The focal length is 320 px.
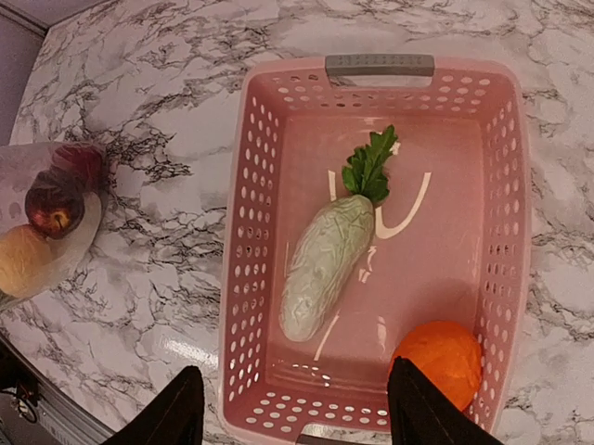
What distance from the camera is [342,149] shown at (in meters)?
0.288

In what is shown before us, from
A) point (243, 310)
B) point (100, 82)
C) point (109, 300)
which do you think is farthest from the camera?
point (100, 82)

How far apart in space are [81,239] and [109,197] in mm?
72

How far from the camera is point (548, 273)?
0.224 meters

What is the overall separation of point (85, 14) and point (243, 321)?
2.157ft

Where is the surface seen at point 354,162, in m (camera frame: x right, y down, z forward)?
(0.055, -0.049, 0.267)

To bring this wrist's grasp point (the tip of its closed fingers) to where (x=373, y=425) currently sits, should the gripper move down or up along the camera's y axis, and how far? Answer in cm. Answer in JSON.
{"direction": "down", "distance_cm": 11.6}

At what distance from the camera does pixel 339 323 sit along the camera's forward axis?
0.276 meters

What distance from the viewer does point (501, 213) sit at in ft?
0.679

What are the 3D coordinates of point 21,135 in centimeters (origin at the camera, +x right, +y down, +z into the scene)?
(-55.2, -17.3, 48.5)

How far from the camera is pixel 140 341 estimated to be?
342mm

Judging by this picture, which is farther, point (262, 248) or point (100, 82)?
point (100, 82)

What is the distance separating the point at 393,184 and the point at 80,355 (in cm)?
47.6

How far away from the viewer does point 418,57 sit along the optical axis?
195 millimetres

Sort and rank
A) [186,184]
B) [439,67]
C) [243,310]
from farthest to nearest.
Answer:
[186,184] > [243,310] > [439,67]

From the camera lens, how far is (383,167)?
0.905ft

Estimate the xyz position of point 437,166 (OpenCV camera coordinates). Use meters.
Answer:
(0.132, -0.047, 0.261)

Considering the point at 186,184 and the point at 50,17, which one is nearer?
the point at 186,184

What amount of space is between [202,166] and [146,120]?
11.8cm

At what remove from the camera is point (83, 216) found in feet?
1.049

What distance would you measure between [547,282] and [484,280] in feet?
0.248

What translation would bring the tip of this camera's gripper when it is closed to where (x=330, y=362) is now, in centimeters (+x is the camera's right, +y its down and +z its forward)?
(3.8, 8.1, 18.1)

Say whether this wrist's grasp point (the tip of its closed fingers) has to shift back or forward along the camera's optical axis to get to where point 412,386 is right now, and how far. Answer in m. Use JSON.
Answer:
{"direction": "back", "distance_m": 0.019}

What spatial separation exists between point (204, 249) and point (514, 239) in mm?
281

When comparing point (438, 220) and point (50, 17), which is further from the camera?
point (50, 17)

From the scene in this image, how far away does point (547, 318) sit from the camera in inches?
8.69

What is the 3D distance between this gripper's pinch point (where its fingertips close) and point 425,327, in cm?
16.6
